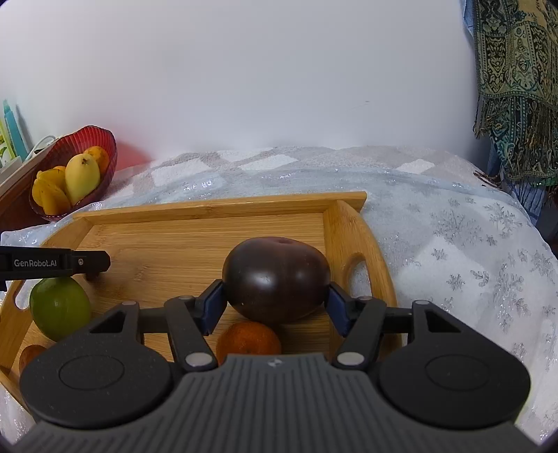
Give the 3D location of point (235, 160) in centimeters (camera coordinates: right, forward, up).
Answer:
(-7.1, 43.8, 10.7)

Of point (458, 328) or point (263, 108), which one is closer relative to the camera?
point (458, 328)

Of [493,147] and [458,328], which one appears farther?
[493,147]

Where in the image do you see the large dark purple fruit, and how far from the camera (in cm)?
[276, 279], 11.5 cm

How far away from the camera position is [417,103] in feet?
1.32

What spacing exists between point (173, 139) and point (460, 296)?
543mm

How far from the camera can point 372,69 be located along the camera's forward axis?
0.38 metres

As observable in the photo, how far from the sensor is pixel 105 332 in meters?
0.07

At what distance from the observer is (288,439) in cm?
3.4

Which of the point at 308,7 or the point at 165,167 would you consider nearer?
the point at 308,7

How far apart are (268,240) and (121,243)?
20.7cm

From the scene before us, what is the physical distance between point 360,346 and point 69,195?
0.47 meters

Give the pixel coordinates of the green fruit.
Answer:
(59, 307)

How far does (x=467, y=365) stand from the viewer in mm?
45

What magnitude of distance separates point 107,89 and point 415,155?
24.70 inches

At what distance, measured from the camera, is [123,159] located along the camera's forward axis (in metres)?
0.53

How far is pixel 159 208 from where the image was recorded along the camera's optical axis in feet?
0.89

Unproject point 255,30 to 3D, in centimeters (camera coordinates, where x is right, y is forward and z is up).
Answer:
(-3.6, 35.3, 32.7)

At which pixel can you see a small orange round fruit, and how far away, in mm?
(248, 338), 126 mm

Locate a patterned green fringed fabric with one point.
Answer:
(516, 87)

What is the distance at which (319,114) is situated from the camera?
17.53 inches
